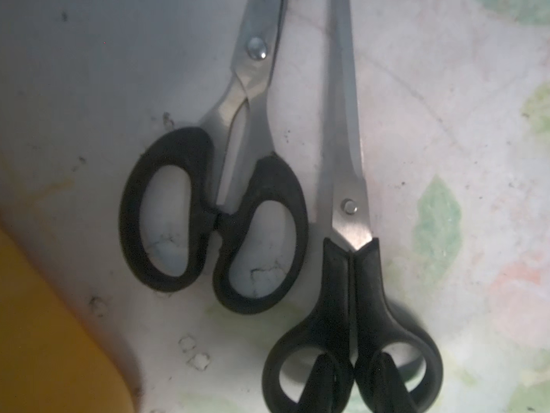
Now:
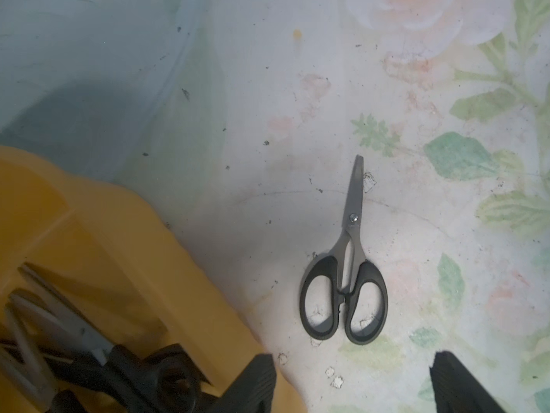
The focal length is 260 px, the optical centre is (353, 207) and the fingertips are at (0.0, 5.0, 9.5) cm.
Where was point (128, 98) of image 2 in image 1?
out of view
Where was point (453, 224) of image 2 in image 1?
[472, 121]
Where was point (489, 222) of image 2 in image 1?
[545, 132]
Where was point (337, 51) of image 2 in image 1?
out of view
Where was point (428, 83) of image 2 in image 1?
out of view
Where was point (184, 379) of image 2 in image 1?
out of view
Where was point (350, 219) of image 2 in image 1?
[250, 53]
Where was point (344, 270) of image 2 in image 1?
[227, 166]
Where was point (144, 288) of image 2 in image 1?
out of view
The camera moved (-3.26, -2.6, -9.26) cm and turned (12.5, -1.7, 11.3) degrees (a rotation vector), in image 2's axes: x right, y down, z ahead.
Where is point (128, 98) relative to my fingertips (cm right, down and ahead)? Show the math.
Match in image 1: out of view, so can't triangulate
Estimated depth: about 17.5 cm
Right of the camera: about -15.1 cm
Down from the camera: about -7.0 cm
Offset = (right, down, depth) - fingertips = (-15.1, -7.0, 17.5) - (0.0, 5.0, 9.5) = (-15.1, -12.0, 8.0) cm
If I closed now, would that point be between the fingertips? no
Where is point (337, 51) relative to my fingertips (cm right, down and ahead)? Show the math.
Match in image 1: out of view, so can't triangulate
Estimated depth: about 17.9 cm
Right of the camera: about -1.1 cm
Down from the camera: about -10.1 cm
Offset = (right, down, depth) - fingertips = (-1.1, -10.1, 17.9) - (0.0, 5.0, 9.5) = (-1.1, -15.1, 8.4) cm
If I closed now, would that point be between the fingertips? no
